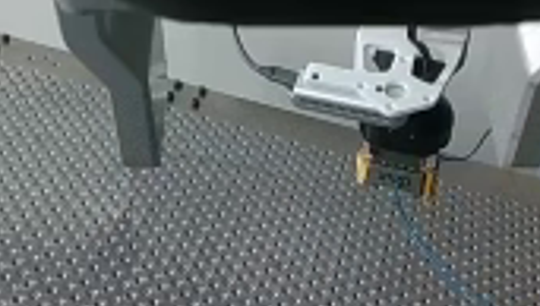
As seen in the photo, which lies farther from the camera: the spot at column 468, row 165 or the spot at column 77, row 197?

spot at column 468, row 165

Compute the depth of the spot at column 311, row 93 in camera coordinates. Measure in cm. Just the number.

66

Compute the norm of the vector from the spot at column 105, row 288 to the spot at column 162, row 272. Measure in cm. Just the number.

5

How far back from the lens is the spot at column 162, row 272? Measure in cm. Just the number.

82

